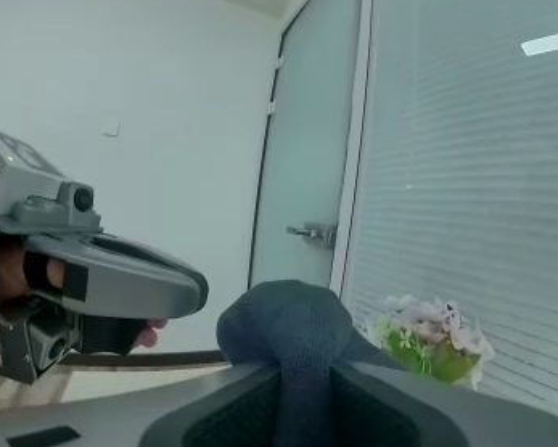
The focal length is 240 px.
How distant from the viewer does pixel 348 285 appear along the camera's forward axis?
644mm

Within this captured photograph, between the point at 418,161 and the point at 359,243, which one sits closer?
the point at 418,161

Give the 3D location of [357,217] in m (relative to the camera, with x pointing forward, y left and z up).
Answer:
(0.635, -0.213, 0.016)

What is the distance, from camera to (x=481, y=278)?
32.2cm

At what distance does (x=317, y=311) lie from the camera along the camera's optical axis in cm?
10.6

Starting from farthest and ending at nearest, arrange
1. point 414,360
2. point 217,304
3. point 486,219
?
point 217,304 > point 486,219 > point 414,360

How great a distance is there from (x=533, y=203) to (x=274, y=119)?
1.329 metres

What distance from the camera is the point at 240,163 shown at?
1457 mm

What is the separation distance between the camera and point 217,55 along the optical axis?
4.376 ft

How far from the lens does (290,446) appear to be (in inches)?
3.20

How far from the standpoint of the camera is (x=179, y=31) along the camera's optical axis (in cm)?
124.2

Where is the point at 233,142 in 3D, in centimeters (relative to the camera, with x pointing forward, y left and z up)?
(143.2, 27.4, 48.7)

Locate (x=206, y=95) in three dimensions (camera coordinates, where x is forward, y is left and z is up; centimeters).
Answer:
(134.8, 43.6, 75.4)

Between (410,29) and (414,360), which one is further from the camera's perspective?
(410,29)

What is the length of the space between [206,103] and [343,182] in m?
1.084

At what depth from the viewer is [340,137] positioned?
2.433ft

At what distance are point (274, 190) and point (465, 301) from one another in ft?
3.398

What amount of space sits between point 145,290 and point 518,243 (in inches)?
18.31

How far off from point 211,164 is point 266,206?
1.363ft

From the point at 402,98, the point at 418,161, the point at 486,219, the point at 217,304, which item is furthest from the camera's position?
the point at 217,304

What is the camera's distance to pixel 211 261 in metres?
1.467

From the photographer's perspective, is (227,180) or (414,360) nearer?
(414,360)

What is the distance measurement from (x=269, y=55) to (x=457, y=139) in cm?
145.1
